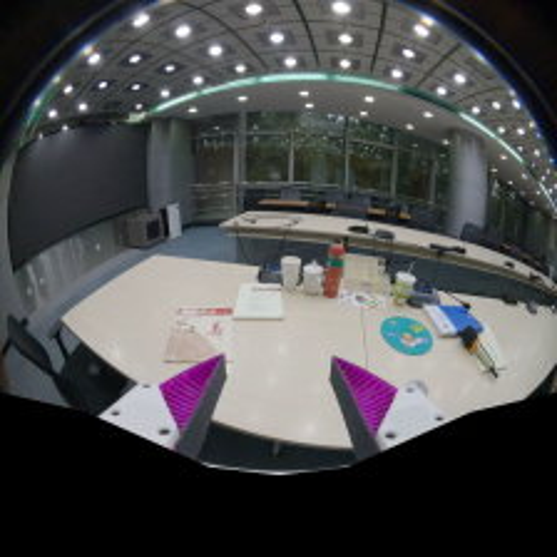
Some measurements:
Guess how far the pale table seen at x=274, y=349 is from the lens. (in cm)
around 63.4 cm
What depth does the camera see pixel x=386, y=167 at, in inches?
around 179.0 in
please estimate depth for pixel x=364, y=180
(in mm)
around 4815 mm
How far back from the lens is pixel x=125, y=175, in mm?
around 3246 mm
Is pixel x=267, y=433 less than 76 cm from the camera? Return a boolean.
true
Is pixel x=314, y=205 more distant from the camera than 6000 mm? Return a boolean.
false
